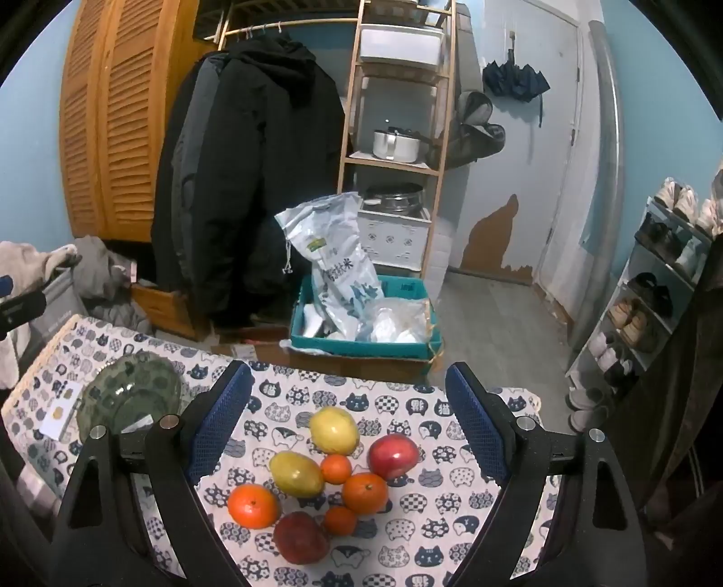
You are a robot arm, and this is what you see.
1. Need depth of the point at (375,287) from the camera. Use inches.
30.2in
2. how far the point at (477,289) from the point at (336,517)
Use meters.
1.571m
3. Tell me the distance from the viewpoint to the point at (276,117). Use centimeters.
57.5cm
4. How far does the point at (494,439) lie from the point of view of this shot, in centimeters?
6.8cm
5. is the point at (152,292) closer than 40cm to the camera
Nope
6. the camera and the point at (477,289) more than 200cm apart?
Nope
